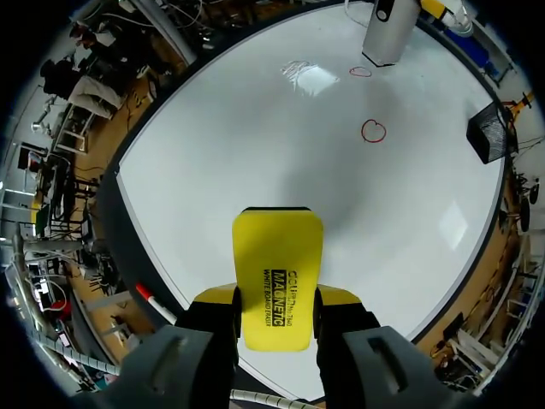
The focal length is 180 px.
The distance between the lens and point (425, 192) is 17.1 cm.
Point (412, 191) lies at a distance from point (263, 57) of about 31.3 cm.
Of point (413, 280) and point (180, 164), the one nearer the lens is point (413, 280).
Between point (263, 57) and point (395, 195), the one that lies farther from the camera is point (263, 57).
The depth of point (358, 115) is 19.8 cm.
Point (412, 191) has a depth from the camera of 17.5 cm.
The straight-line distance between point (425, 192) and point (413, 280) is 11.4 cm.
